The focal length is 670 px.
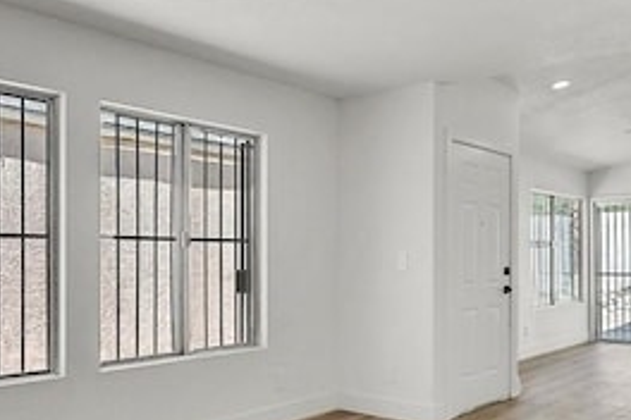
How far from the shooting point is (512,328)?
18.2 feet

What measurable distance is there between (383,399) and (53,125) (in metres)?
2.90

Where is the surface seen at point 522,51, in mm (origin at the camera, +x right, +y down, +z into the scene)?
(1301, -979, 4098)

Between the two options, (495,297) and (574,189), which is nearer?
(495,297)

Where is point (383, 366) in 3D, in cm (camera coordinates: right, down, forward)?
(55, 121, 507)

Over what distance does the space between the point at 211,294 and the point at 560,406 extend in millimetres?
2877

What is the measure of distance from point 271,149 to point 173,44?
1.04 meters

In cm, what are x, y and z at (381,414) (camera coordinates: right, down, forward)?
(52, 157, 501)

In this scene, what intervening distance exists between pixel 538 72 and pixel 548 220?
3.60m

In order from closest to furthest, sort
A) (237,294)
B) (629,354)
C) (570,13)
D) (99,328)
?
1. (570,13)
2. (99,328)
3. (237,294)
4. (629,354)

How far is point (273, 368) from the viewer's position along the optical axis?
488 cm

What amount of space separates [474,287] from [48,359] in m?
3.00

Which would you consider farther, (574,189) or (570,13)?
(574,189)

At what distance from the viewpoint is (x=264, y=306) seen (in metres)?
4.87

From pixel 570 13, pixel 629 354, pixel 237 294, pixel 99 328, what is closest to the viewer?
pixel 570 13

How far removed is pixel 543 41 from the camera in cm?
390

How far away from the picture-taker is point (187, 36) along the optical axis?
4.12 metres

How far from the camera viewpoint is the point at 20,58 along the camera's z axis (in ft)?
12.5

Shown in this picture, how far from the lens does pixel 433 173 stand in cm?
487

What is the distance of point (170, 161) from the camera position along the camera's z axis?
4575 millimetres

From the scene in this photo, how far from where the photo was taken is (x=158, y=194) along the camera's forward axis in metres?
4.50

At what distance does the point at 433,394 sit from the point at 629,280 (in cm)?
559
